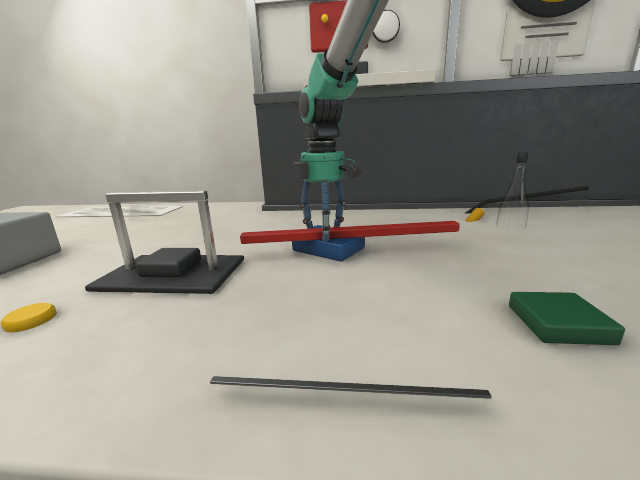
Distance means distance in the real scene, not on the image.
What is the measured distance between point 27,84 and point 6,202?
95.3 centimetres

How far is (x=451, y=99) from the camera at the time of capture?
108.6cm

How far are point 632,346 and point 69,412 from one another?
708 millimetres

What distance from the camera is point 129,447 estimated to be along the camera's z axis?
0.294 meters

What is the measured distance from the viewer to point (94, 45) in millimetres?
1919

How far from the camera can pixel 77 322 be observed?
0.511 m

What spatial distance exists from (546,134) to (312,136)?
962 mm

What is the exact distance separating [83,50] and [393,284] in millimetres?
2518

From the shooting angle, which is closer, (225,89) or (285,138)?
(285,138)

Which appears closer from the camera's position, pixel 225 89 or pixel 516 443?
pixel 516 443

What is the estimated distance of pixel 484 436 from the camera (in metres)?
0.291

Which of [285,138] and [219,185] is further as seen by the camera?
[219,185]

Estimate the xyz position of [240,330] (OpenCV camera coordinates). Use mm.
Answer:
(-125, 143, 471)

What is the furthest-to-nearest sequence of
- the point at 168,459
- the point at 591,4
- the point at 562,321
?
the point at 591,4
the point at 562,321
the point at 168,459

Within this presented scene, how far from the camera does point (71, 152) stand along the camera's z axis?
7.106 ft

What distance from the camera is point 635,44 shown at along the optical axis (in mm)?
1043

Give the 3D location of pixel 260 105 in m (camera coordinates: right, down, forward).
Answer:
(-0.231, -0.522, 1.160)

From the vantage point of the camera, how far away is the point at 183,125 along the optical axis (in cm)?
202.1

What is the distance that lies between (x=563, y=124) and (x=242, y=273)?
4.022 feet

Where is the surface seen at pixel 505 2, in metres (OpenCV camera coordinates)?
(0.648, -0.830, 1.044)

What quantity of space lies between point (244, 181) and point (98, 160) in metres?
1.088

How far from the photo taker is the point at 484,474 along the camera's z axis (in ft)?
0.848

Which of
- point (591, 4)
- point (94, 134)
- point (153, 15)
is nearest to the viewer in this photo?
point (591, 4)
